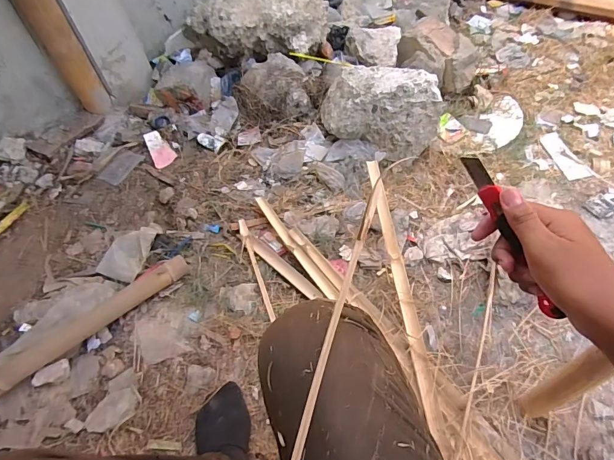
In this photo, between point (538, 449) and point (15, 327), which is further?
point (15, 327)

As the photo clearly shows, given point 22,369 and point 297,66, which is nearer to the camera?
point 22,369

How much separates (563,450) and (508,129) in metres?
0.88

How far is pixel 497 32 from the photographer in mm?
1447

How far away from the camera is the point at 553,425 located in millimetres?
681

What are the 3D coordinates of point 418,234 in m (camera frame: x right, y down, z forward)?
(0.292, 0.011, 0.979)

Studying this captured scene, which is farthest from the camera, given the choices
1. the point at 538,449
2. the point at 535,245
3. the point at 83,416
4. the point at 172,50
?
the point at 172,50

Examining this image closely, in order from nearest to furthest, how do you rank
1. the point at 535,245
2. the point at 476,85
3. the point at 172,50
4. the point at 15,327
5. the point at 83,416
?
the point at 535,245, the point at 83,416, the point at 15,327, the point at 476,85, the point at 172,50

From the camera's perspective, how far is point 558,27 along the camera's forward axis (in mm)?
1449

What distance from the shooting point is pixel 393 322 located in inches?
31.96

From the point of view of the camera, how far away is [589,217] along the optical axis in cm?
96.6

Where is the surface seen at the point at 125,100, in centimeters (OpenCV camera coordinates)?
(-61.3, -44.2, 135.3)

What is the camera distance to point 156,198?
3.670 feet

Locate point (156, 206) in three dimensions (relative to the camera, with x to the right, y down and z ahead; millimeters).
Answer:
(-419, -66, 1108)

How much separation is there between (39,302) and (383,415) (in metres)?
0.90

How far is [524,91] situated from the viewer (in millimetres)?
1229

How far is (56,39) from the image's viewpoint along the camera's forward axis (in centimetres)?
112.8

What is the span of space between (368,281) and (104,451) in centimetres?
61.5

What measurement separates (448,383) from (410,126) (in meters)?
0.65

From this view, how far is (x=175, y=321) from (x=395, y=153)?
725mm

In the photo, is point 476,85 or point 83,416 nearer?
point 83,416

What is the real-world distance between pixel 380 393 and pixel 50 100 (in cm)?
137.5

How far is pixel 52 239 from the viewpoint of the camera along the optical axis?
104.8 centimetres
